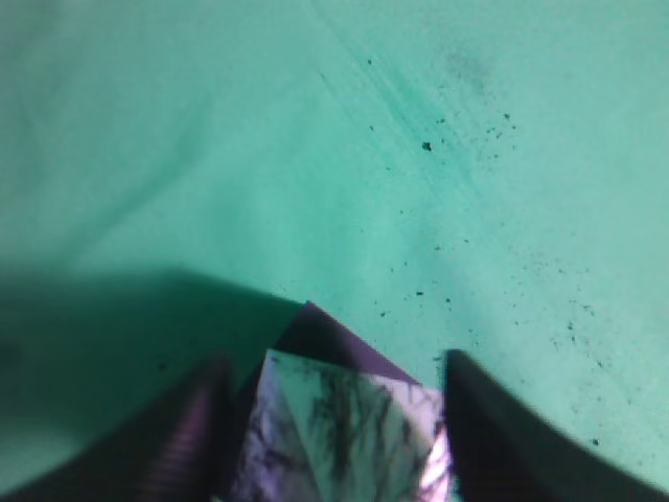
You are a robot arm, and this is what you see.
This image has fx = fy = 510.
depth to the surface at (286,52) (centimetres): 25.0
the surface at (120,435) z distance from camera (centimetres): 7.9
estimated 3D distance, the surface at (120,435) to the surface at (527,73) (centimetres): 23.6
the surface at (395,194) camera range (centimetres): 23.5
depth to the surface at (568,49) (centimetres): 25.0
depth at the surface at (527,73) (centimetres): 24.8
